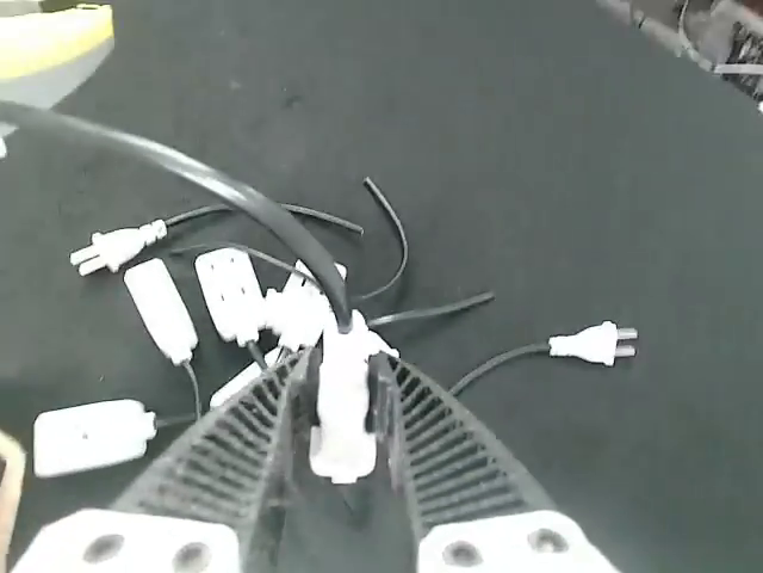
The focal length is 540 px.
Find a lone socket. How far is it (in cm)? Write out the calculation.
Location: (93, 436)
Edges: (87, 405), (99, 468)
Size in the image = √((99 − 87)² + (468 − 405)²) = 64 px
Physical size ≈ 3.3 cm
Distance from the camera = focal length × physical size / size in the image = 540 × 3.3 / 64 = 27.8 cm
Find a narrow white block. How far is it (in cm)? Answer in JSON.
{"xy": [159, 308], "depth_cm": 30.5}
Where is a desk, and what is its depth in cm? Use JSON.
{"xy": [538, 143], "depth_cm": 38.2}
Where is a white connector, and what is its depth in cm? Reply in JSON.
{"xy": [342, 429], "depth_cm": 12.9}
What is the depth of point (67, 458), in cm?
27.4
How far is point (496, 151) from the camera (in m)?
0.376
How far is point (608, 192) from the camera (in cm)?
37.7
